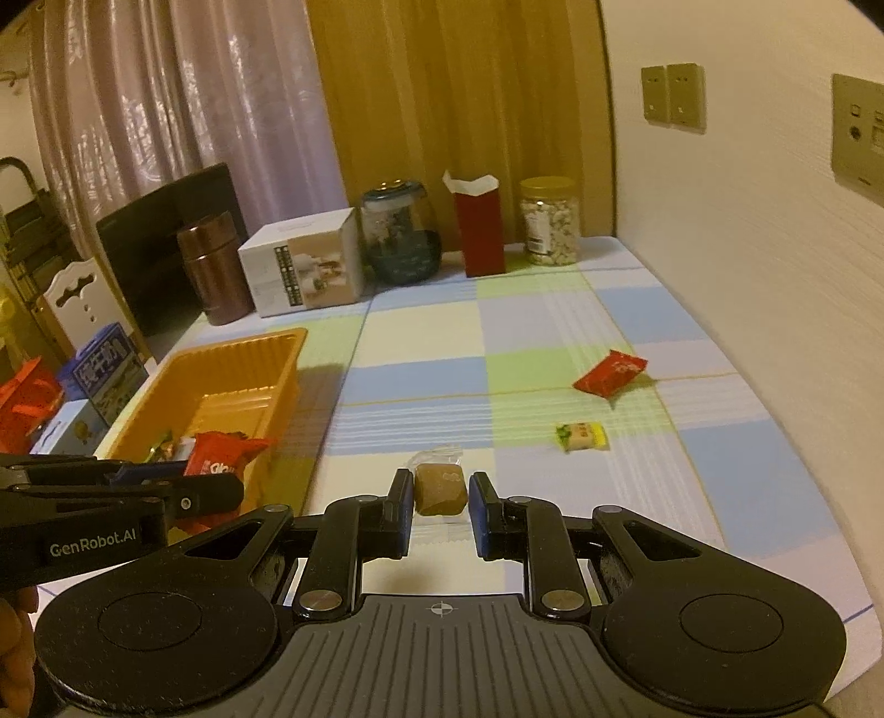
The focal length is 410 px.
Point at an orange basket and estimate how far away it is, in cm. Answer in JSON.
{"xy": [241, 385], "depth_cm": 50.4}
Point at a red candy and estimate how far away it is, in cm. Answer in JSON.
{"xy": [618, 367], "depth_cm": 37.9}
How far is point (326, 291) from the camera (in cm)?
64.6
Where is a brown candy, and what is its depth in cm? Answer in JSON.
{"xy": [440, 489], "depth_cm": 12.7}
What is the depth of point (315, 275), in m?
0.629
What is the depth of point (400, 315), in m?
0.602
